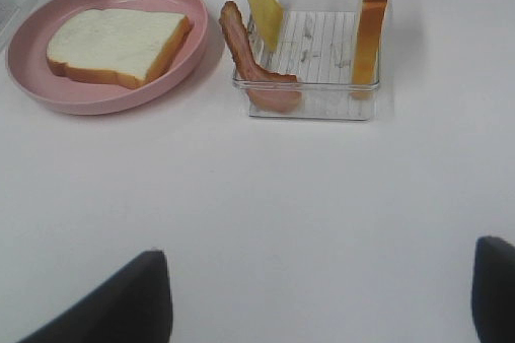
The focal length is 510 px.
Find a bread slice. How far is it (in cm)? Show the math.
Pixel: (114, 46)
Endpoints: (49, 42), (176, 52)
Size in the image = sqrt((176 - 49)**2 + (52 - 42)**2) = 127 px
Physical size ~ 13.1 cm
Depth = focal length * physical size / size in the image = 510 * 13.1 / 127 = 52.6 cm
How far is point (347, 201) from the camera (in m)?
0.418
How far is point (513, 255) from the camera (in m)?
0.106
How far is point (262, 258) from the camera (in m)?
0.388
